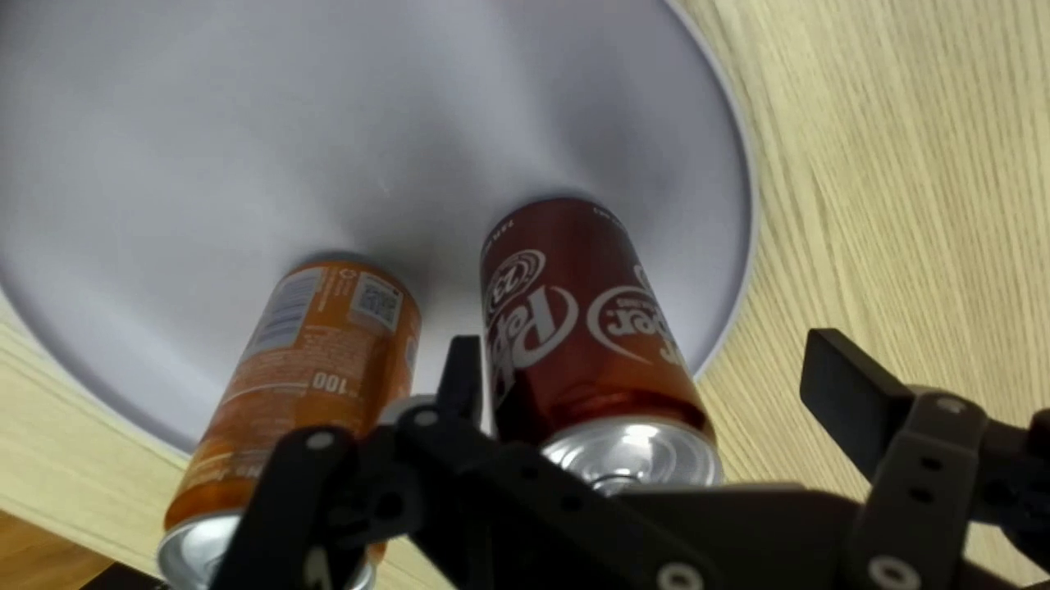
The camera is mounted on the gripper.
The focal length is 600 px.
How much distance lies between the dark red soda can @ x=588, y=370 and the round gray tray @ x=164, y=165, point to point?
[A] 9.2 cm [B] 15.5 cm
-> [B]
